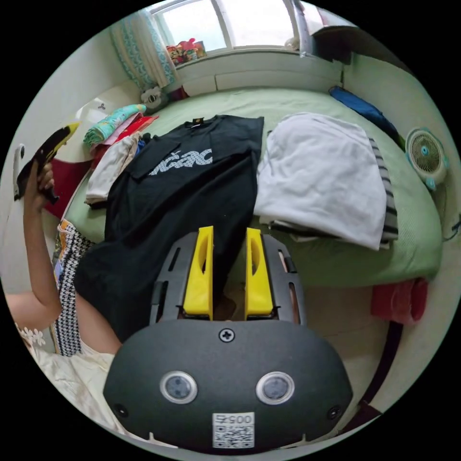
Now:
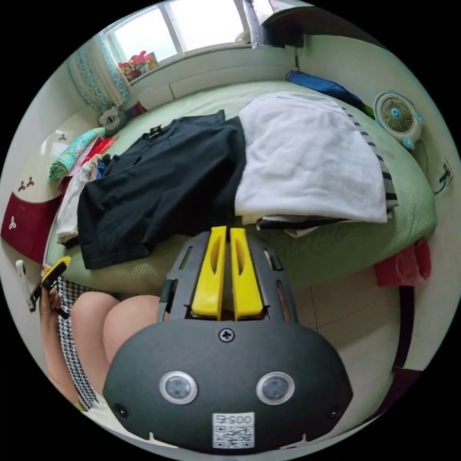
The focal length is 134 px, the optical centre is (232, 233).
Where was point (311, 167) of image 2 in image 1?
[321, 191]
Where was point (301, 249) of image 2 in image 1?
[300, 253]
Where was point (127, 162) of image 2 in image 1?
[167, 145]
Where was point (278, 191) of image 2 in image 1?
[291, 204]
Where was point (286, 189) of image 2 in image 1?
[297, 204]
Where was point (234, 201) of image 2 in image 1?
[254, 203]
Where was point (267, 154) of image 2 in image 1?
[291, 172]
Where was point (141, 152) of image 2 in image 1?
[182, 139]
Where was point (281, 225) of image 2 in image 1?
[288, 230]
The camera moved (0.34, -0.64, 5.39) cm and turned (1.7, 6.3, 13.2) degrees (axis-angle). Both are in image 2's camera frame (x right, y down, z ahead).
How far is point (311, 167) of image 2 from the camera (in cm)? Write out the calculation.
In image 1: (321, 191)
Lens distortion: too large to triangulate
Depth ≈ 13.5 cm
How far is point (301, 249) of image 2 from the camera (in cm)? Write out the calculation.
In image 1: (300, 253)
Lens distortion: too large to triangulate
Depth ≈ 17.5 cm
